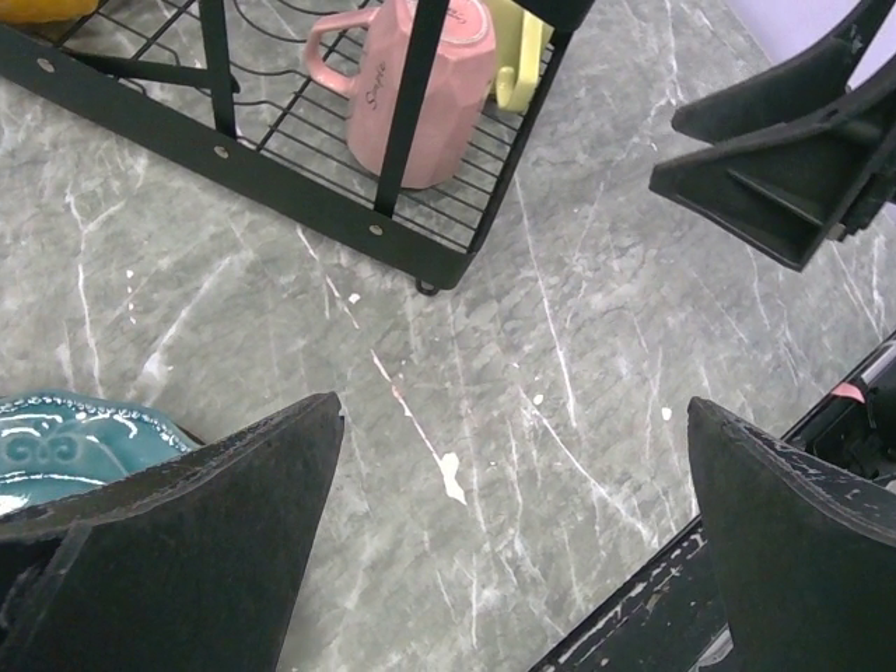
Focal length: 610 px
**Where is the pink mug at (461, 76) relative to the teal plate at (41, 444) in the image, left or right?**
right

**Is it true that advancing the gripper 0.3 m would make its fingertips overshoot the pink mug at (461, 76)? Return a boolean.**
true

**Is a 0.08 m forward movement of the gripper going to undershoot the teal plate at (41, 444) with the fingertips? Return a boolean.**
false

